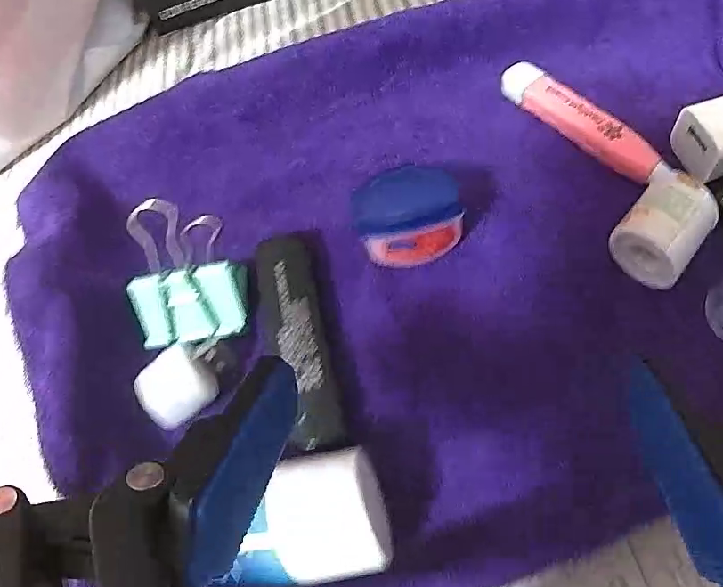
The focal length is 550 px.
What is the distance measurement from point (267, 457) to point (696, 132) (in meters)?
0.190

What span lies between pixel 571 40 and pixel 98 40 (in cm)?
25.7

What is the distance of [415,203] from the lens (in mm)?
173

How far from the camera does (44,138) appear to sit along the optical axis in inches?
10.97

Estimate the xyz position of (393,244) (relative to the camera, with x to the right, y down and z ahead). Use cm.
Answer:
(1.0, -1.6, 18.2)

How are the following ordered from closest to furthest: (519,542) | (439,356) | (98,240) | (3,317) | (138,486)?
1. (138,486)
2. (519,542)
3. (439,356)
4. (98,240)
5. (3,317)

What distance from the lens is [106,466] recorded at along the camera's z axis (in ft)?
0.533

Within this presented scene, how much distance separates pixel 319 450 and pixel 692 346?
0.132m

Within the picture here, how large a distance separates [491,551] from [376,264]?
0.108 m

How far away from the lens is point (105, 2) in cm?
25.8

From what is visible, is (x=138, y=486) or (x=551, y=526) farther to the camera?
(x=551, y=526)

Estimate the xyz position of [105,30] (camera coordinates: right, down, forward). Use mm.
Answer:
(-155, -142, 266)

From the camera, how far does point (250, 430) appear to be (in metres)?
0.095

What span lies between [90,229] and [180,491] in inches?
6.35

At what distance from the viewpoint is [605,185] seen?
0.197 metres

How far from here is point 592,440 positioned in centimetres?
16.3

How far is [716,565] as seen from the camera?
6.1 centimetres

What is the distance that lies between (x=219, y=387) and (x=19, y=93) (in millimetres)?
189

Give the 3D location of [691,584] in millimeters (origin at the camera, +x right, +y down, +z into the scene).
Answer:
(102, 102, 139)

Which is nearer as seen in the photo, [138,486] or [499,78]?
[138,486]

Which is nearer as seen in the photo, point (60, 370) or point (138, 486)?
point (138, 486)

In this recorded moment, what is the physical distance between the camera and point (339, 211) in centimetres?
21.4

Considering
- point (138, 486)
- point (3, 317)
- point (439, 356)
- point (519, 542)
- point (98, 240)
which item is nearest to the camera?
point (138, 486)
